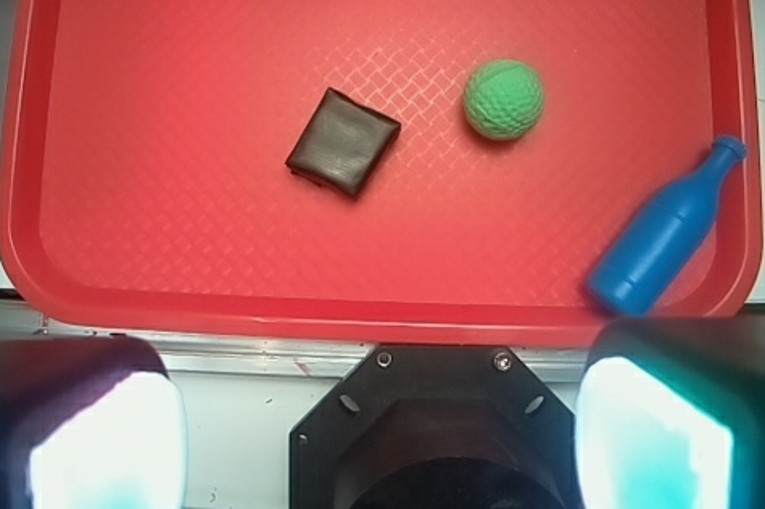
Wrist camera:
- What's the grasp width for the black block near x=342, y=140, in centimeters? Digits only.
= 4.3
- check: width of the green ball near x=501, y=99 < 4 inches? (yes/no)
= Yes.
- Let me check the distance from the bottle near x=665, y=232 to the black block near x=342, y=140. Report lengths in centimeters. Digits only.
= 17.4
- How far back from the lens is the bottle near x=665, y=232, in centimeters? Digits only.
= 26.7
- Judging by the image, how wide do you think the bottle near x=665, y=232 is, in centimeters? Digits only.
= 3.4
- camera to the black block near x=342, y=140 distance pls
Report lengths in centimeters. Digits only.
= 28.3
